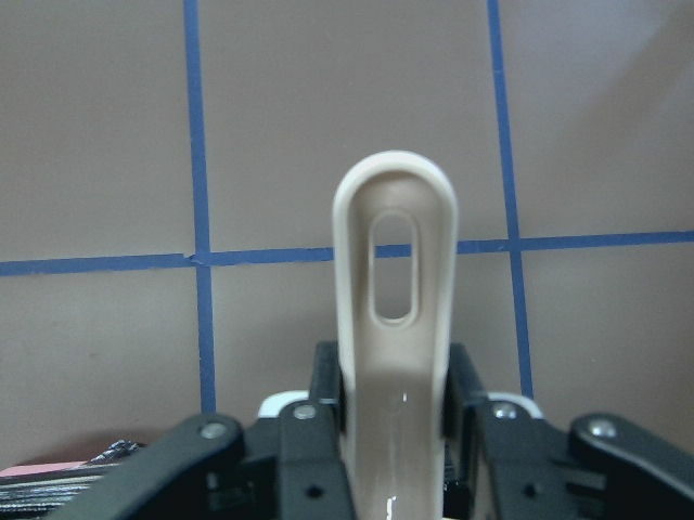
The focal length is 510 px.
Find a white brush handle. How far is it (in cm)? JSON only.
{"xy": [394, 360], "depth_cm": 15.1}
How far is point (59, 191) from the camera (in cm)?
32.9
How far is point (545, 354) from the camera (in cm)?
37.9
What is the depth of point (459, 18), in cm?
38.3
